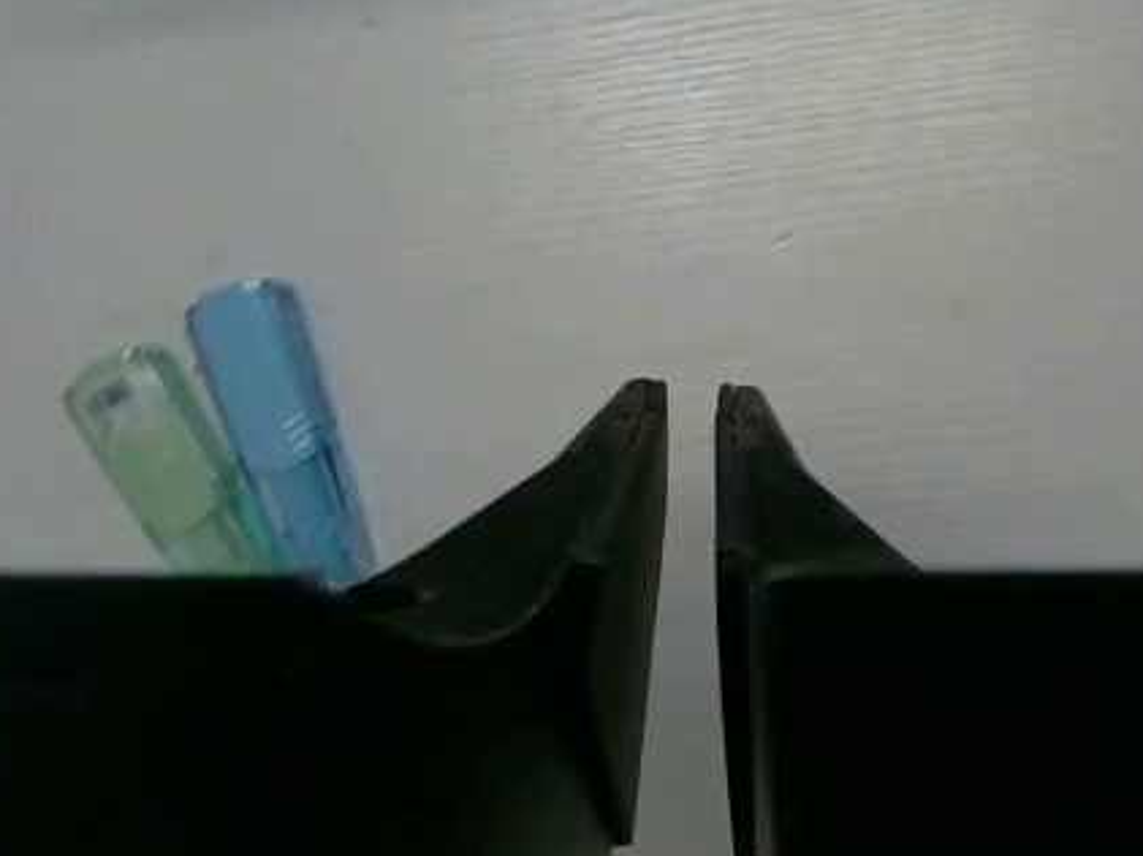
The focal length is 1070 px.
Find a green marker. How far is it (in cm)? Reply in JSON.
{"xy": [131, 400], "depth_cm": 26.9}
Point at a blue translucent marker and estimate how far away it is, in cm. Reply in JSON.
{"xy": [245, 324], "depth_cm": 26.9}
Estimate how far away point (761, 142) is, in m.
0.279
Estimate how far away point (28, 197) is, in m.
0.282
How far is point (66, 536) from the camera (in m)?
0.282
